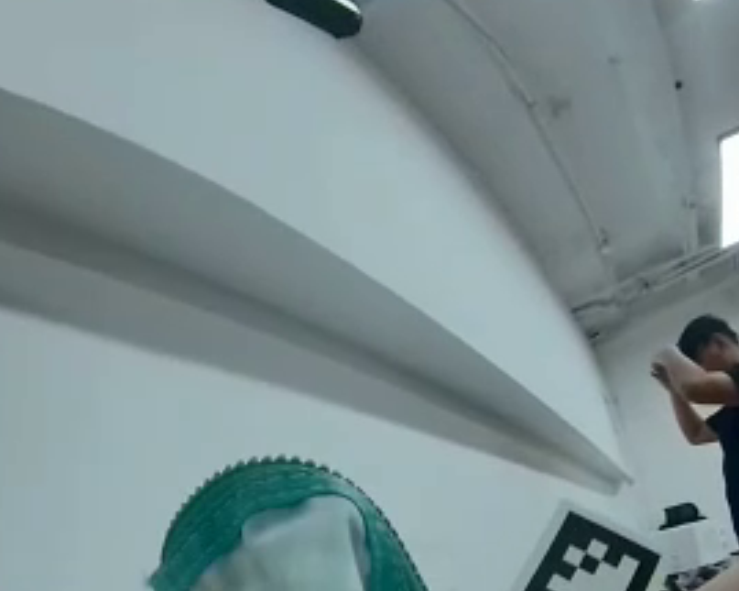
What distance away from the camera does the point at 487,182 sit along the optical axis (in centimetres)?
275.7

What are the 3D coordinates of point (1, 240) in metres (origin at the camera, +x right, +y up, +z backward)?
(-0.431, 0.101, -0.406)

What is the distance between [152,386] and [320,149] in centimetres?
57.5

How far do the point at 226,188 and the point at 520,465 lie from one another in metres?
1.36

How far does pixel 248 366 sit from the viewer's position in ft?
2.00

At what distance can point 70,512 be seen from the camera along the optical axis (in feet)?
0.99

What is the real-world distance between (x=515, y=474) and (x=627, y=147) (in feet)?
8.54

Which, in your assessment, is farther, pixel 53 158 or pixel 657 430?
pixel 657 430

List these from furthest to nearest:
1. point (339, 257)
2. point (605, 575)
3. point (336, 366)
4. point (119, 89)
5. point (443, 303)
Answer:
point (443, 303), point (336, 366), point (339, 257), point (119, 89), point (605, 575)

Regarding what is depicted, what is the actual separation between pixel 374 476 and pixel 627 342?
15.078ft

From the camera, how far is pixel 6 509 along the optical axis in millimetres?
259

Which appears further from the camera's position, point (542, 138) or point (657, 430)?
point (657, 430)

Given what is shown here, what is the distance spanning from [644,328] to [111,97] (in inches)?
198.72

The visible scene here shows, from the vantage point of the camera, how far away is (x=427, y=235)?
3.682ft

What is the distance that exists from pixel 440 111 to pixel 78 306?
2250mm

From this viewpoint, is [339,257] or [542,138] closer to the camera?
[339,257]

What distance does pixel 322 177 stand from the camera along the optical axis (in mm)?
779

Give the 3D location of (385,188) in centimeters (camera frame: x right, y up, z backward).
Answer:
(4.1, 25.8, -104.4)

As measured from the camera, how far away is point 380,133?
4.297 ft

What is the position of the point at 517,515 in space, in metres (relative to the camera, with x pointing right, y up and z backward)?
(0.505, -0.674, -1.187)

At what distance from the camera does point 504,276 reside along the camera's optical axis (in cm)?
175.7

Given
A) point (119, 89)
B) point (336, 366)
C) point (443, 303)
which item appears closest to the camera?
point (119, 89)

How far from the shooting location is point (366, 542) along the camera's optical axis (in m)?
0.09
